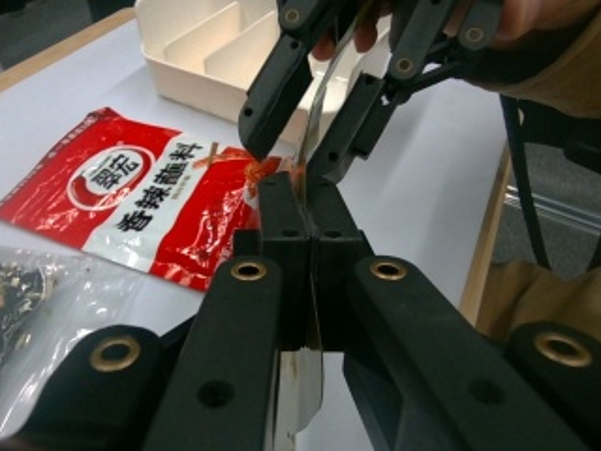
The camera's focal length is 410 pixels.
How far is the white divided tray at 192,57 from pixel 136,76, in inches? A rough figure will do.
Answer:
4 in.
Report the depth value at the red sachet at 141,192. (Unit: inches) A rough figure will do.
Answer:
13 in.
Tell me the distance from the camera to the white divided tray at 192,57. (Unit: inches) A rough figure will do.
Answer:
16 in.
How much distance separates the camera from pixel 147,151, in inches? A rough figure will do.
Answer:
15 in.
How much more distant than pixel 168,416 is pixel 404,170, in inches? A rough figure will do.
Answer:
13 in.
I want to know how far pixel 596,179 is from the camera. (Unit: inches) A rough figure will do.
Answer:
57 in.
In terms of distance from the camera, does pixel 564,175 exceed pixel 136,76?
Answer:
Yes.
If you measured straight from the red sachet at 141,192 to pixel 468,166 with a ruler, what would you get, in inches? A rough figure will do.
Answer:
12 in.
